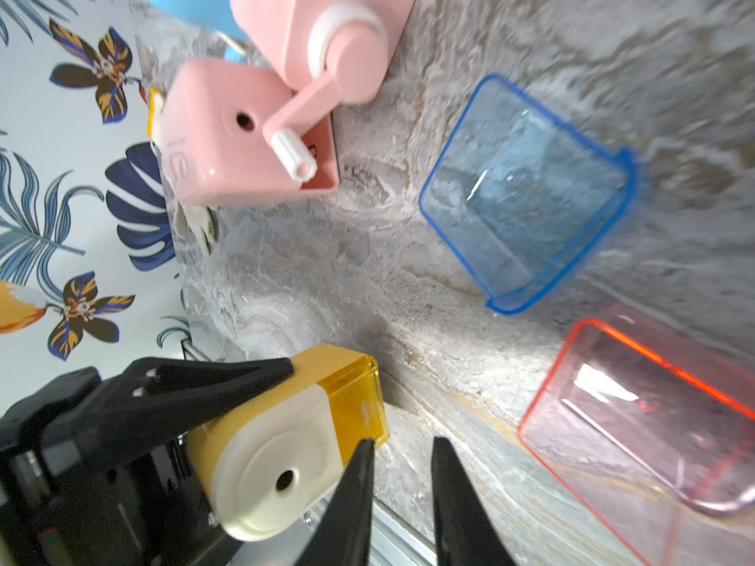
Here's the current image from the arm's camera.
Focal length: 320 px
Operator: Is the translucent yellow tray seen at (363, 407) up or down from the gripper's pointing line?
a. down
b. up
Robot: a. down
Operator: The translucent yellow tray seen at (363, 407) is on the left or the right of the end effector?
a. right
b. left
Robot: b. left
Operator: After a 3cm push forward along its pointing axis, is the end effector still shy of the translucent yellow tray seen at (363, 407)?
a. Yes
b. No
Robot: a. Yes
